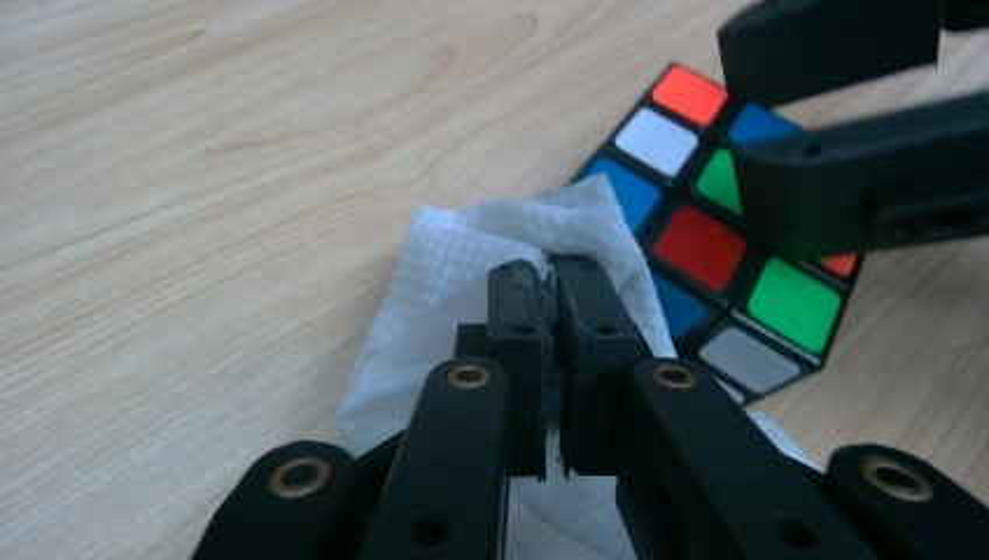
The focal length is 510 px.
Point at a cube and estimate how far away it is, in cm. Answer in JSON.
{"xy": [724, 250], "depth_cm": 9.5}
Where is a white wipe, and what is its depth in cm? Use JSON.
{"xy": [467, 269], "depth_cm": 9.6}
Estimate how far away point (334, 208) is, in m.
0.159
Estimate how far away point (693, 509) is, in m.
0.051
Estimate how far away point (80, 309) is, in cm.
13.6
